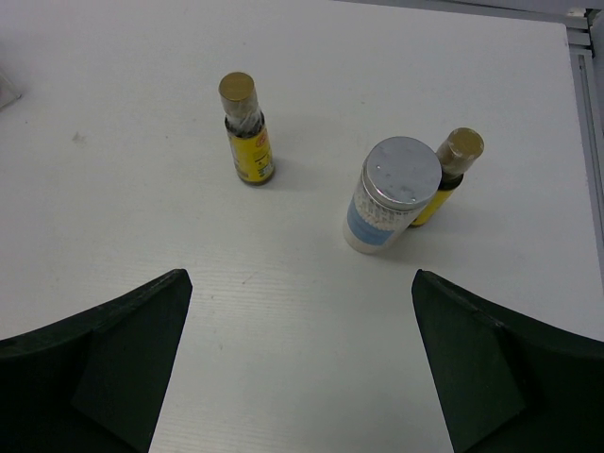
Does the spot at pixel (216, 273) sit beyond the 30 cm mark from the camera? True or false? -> True.
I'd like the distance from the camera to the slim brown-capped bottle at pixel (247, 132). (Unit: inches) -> 12.9 in.
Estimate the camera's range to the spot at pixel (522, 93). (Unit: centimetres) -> 47.2 cm.
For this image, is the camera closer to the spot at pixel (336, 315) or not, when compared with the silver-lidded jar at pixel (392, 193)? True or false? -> False.
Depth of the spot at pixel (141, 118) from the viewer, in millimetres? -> 454 mm.
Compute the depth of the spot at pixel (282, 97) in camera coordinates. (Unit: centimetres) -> 46.5 cm.
